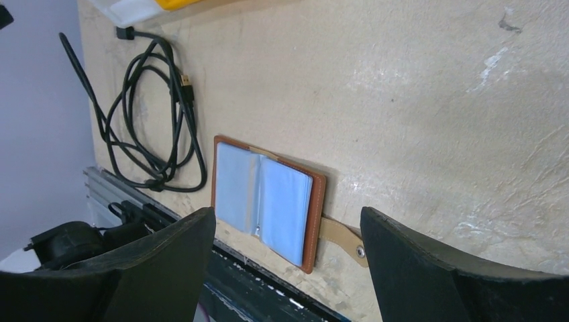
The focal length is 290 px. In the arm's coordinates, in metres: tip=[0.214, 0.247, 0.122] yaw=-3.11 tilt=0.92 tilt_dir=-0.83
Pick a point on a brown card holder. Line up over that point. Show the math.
Brown card holder: pixel (335, 231)
Going straight down, the gripper lands at: (376, 180)
Error right in the picture ≈ -0.037 m
Error up in the picture ≈ -0.052 m
Picture right, in the arm's axes = (cos(yaw), sin(yaw)) = (cos(-3.11), sin(-3.11)) = (-1.000, -0.032)
Picture up, in the arm's axes = (-sin(yaw), cos(yaw)) = (0.032, -1.000)
Move = error right × picture right + error up × picture up = -0.037 × (-1.000, -0.032) + (-0.052) × (0.032, -1.000) = (0.035, 0.053) m
Goal = tip + move = (0.214, 0.247) + (0.035, 0.053) = (0.249, 0.300) m
Distance to move = √(0.035² + 0.053²) = 0.064 m
Lined up before the move (within 0.02 m)? 0.064 ≥ 0.02, so no
